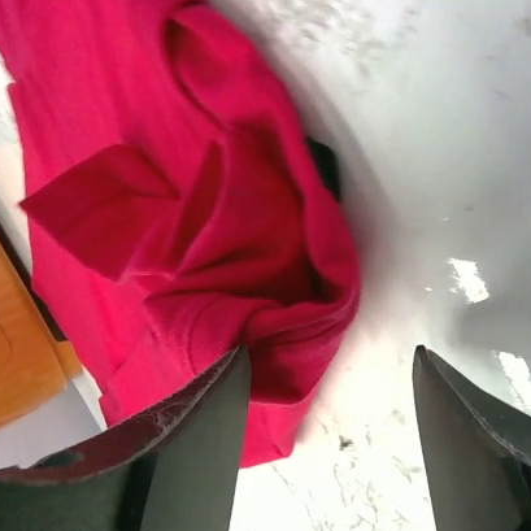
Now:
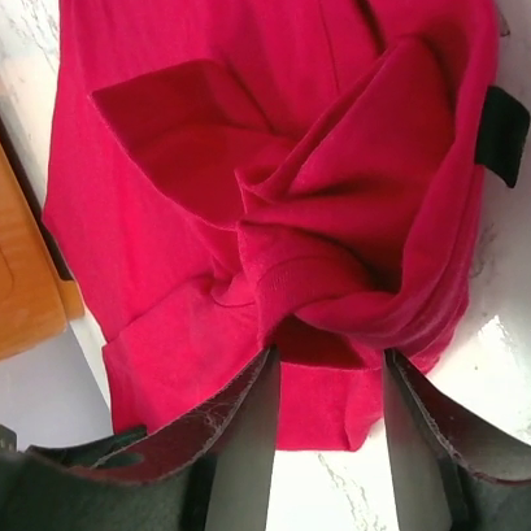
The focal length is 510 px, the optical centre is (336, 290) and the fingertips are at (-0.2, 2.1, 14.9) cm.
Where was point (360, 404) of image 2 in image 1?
[281, 417]
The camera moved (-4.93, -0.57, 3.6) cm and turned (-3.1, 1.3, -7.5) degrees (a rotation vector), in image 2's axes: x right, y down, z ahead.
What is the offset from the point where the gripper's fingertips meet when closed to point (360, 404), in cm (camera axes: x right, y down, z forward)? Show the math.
Same point in image 1: (281, 417)
Lens distortion: small
With the camera's turn undone = (281, 417) rotated by (3.1, -1.3, 7.5) degrees = (256, 380)
Disparity in x = 256 − 360 = -104 px
Pixels from centre = 256 − 336 = -80 px
Depth = (focal length × move right − pixels from centre × move ahead) / disparity = (510 × (-4.93) − (-80) × 3.6) / (-104) = (-2514.3 − (-288)) / (-104) = -2226.3 / (-104) = 21.4 cm
Right of the camera = (x − centre x) × depth / focal length = (360 − 336) × 21.4 / 510 = 1.0 cm
Down from the camera = (y − centre y) × depth / focal length = (404 − 290) × 21.4 / 510 = 4.8 cm
From the fingertips = (right, down, depth) − fingertips = (1.0, 4.8, 21.4) − (-0.2, 2.1, 14.9) = (1.2, 2.7, 6.5) cm
Between the fingers? no
